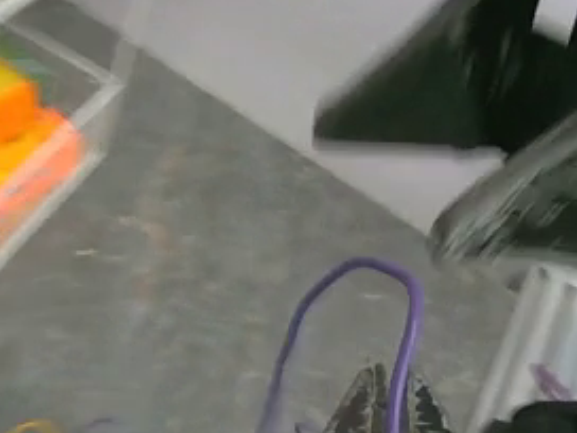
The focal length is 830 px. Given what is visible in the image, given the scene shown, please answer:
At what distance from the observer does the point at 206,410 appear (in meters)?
0.593

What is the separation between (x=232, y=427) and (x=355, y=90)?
37.2 cm

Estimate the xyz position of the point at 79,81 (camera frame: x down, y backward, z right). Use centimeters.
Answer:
(-11.3, -74.6, -17.4)

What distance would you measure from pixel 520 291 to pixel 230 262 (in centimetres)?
28.9

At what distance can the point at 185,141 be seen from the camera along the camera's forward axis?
75.8cm

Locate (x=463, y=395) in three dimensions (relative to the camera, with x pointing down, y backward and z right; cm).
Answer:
(15.1, -68.0, 14.7)

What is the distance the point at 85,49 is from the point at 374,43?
26.1 centimetres

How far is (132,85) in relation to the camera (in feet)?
2.566

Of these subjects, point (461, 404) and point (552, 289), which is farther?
point (552, 289)

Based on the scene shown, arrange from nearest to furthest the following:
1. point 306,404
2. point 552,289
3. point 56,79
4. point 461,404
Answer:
point 306,404 < point 461,404 < point 56,79 < point 552,289

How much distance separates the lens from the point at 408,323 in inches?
25.89

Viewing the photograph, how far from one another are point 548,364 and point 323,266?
227 mm

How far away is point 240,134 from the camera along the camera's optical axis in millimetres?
789

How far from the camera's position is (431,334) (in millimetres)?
711

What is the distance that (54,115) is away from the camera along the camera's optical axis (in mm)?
676

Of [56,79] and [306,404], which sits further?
[56,79]

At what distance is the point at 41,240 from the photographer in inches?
25.20

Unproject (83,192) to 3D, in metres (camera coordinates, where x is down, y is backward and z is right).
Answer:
(-0.018, -0.683, -0.158)

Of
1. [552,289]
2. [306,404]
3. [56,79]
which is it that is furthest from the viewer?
[552,289]

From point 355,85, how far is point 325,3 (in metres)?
0.497

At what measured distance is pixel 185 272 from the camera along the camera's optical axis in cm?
66.4

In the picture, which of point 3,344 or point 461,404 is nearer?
point 3,344

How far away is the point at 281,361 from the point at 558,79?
1.327 ft
